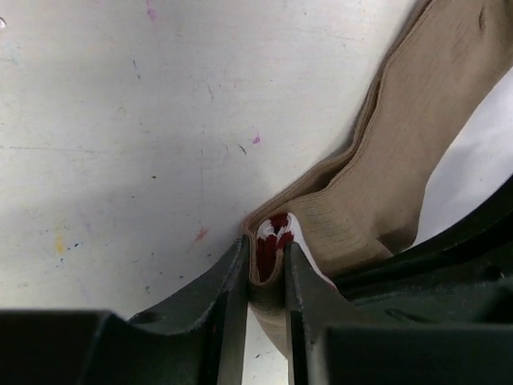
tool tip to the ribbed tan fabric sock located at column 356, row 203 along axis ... 36mm.
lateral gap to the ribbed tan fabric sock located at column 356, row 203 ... Right 41mm.
